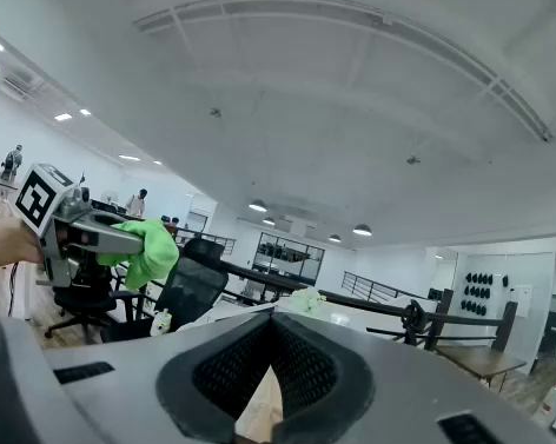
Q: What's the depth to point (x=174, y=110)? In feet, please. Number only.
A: 8.5
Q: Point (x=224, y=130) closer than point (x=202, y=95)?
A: no
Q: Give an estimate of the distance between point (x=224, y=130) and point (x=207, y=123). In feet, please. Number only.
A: 1.1
